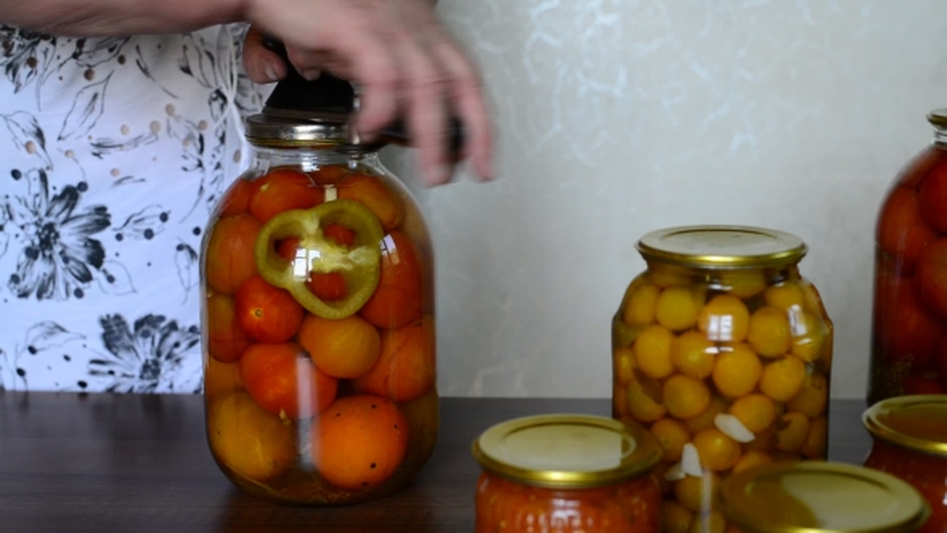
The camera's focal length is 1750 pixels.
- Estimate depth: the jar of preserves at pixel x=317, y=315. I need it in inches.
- approx. 39.8 inches
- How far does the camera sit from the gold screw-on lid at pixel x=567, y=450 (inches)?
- approx. 34.9 inches
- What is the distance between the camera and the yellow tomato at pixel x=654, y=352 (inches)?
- approx. 37.5 inches
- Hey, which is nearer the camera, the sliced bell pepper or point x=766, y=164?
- the sliced bell pepper
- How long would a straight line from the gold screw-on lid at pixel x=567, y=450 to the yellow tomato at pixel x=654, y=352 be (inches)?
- approx. 3.7 inches
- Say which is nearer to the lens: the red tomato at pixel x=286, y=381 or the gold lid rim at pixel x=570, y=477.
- the gold lid rim
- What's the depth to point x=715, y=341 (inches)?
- approx. 36.8 inches
